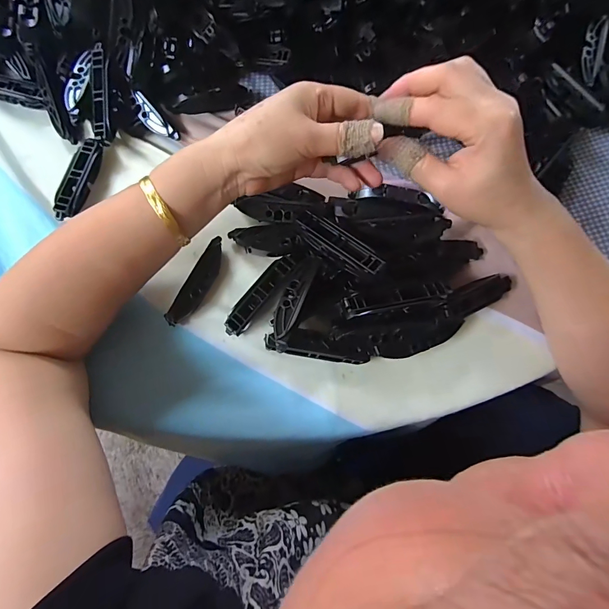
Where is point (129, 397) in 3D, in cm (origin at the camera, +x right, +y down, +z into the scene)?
(-13.9, 7.4, 28.6)

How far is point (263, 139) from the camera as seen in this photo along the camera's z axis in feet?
0.762

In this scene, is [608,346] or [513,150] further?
[608,346]

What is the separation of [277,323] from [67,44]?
1.043 ft

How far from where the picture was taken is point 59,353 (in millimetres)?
233

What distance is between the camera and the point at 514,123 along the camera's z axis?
0.239m

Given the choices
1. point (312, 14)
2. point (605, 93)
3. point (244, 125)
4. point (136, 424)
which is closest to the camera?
point (244, 125)

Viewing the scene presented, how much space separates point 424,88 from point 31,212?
32.9cm

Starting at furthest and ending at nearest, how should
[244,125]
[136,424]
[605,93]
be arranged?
[605,93] > [136,424] > [244,125]

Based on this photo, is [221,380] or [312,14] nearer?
[221,380]

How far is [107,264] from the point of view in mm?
235

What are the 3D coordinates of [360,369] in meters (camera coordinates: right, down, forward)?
(0.042, 0.052, 0.314)

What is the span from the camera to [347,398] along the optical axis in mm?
307

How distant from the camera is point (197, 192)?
0.797 feet

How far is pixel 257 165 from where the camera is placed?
9.46 inches

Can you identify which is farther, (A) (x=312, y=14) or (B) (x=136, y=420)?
(A) (x=312, y=14)

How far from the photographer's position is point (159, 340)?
30.0 centimetres

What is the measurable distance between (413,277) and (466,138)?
0.325 ft

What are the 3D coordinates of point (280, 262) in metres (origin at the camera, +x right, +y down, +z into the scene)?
(-0.022, -0.033, 0.303)

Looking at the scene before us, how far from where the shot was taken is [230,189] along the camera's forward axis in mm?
256

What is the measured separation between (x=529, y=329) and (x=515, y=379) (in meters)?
0.043

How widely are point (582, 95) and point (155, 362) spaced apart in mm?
444

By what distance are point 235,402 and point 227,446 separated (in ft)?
0.132
